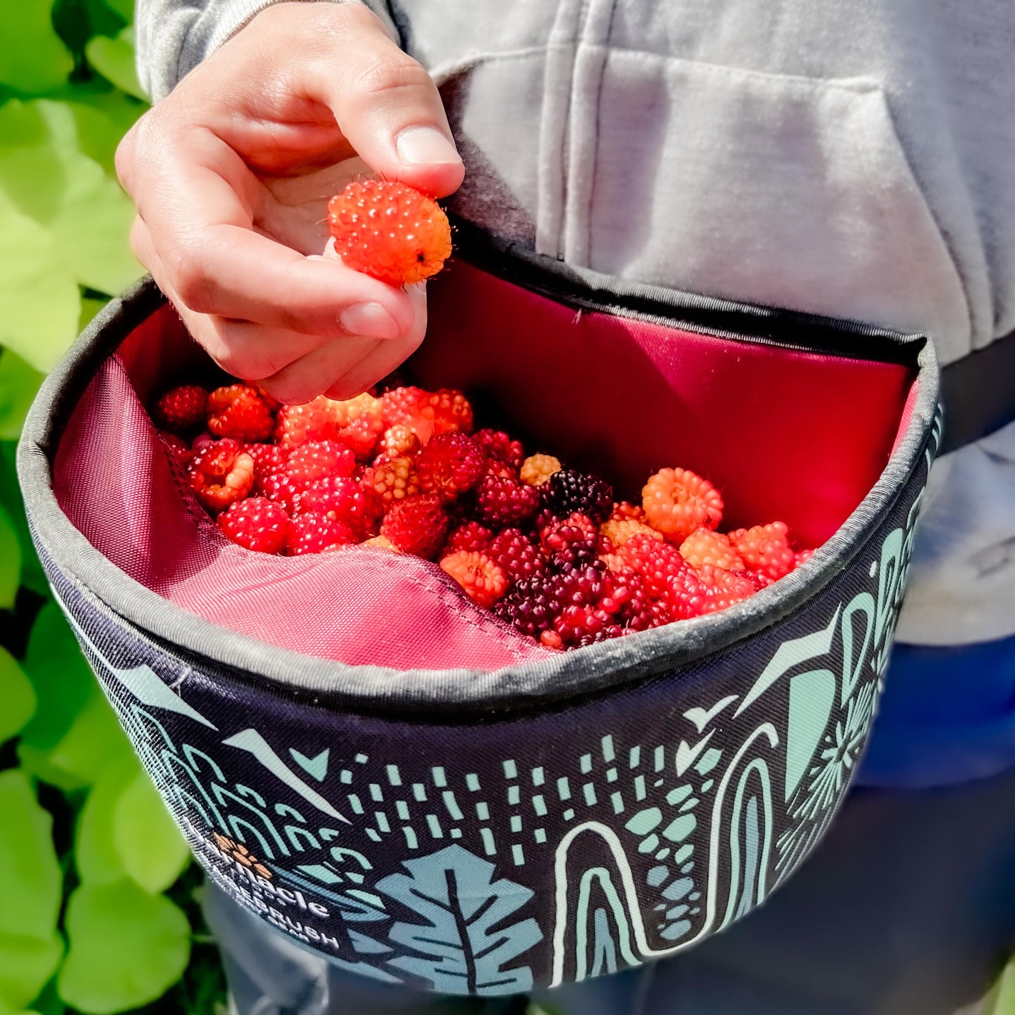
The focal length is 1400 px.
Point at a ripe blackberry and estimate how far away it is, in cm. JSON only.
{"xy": [578, 494], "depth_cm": 39.3}
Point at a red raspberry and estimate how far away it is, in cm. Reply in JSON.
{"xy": [389, 232], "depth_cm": 32.1}
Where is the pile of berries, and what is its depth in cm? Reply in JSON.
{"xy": [468, 507], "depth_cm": 41.0}
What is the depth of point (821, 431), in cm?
35.5
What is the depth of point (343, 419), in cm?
42.2
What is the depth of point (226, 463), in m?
0.394
